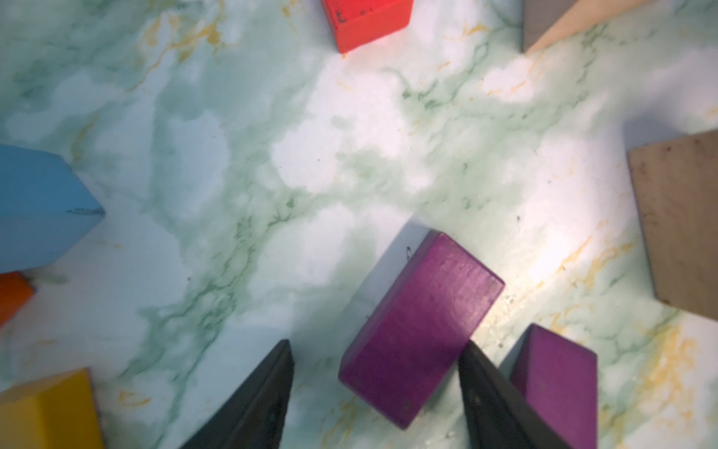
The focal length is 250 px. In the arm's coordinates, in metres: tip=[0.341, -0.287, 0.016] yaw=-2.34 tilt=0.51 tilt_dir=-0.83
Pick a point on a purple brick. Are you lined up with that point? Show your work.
Purple brick: at (405, 350)
Going straight down, the gripper lands at: (371, 352)
Offset right in the image ≈ 0.012 m
Offset up in the image ≈ 0.005 m
Image right, in the arm's axes = (cos(yaw), sin(yaw)) = (cos(-2.34), sin(-2.34)) = (-0.696, -0.718)
Image up, in the arm's axes = (-sin(yaw), cos(yaw)) = (0.718, -0.696)
Move = offset right · image right + offset up · image up = 0.012 · (-0.696, -0.718) + 0.005 · (0.718, -0.696) = (-0.005, -0.012) m
Target = tip + move = (0.341, -0.287) + (-0.005, -0.012) = (0.336, -0.299) m
Distance to move = √((-0.005)² + (-0.012)²) = 0.013 m
Lined up (within 0.02 m)? 0.013 < 0.02, so yes
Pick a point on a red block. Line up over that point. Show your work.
Red block: at (362, 21)
Going straight down, the gripper lands at: (371, 352)
Offset right in the image ≈ -0.002 m
Offset up in the image ≈ 0.113 m
Image right, in the arm's axes = (cos(yaw), sin(yaw)) = (cos(-2.34), sin(-2.34)) = (-0.696, -0.718)
Image up, in the arm's axes = (-sin(yaw), cos(yaw)) = (0.718, -0.696)
Move = offset right · image right + offset up · image up = -0.002 · (-0.696, -0.718) + 0.113 · (0.718, -0.696) = (0.083, -0.077) m
Target = tip + move = (0.341, -0.287) + (0.083, -0.077) = (0.424, -0.364) m
Distance to move = √(0.083² + (-0.077)²) = 0.113 m
Lined up before the move (within 0.02 m)? 0.113 ≥ 0.02, so no
